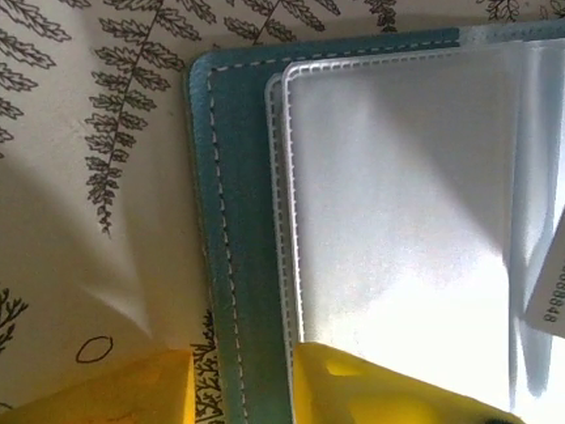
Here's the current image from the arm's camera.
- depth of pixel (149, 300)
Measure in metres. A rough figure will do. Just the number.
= 0.09
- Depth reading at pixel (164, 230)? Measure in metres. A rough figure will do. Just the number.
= 0.09
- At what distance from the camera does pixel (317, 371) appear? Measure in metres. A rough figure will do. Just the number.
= 0.08
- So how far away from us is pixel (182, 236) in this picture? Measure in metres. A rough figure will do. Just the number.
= 0.09
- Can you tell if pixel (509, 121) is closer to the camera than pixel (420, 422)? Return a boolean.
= false
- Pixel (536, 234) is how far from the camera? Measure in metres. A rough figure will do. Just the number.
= 0.13
